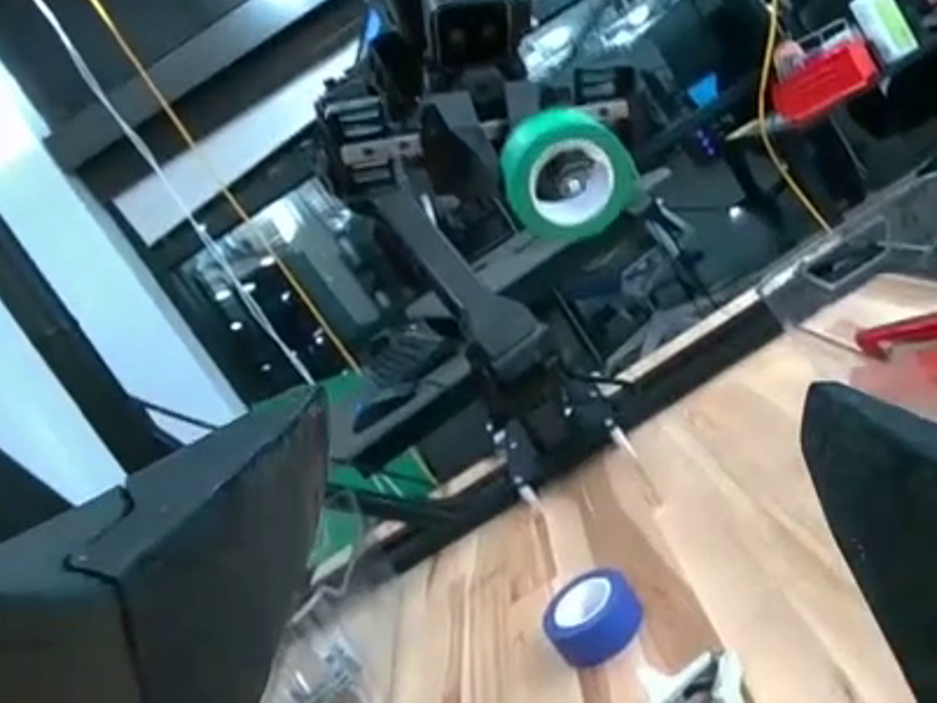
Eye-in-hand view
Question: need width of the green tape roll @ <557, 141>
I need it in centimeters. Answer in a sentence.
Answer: Side to side, the width of the green tape roll @ <557, 141> is about 6cm.

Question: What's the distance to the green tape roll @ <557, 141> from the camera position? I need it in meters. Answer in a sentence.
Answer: The distance between the lens and the green tape roll @ <557, 141> is 0.36m.

